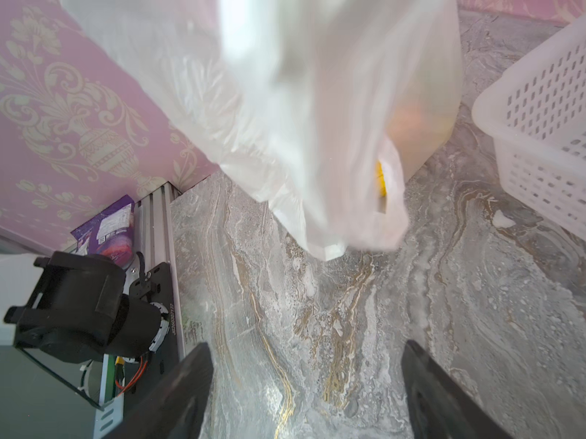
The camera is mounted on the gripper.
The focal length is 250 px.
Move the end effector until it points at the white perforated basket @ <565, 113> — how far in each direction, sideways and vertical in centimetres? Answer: right by 29.6, up by 5.7
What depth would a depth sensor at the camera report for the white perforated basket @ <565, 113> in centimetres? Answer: 27.7
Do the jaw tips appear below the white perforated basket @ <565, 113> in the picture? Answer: yes
